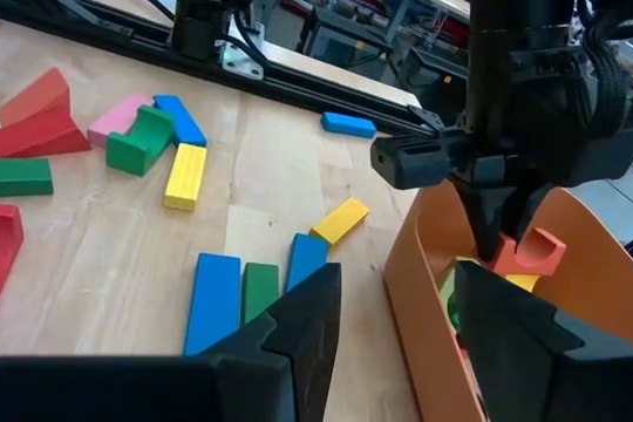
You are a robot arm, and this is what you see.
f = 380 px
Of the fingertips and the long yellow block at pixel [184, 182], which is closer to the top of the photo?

the long yellow block at pixel [184, 182]

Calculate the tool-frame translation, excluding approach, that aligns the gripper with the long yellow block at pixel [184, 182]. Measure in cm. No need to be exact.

left by 15cm / down by 3cm

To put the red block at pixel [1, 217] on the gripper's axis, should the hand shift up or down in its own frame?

down

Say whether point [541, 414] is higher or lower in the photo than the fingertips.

lower

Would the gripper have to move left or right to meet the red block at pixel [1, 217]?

left

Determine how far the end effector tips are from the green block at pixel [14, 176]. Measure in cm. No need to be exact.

28cm

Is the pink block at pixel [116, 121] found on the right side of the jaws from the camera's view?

no

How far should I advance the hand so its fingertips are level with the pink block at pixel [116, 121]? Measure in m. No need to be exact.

0.23m

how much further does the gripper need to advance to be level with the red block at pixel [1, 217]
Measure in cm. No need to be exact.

10cm

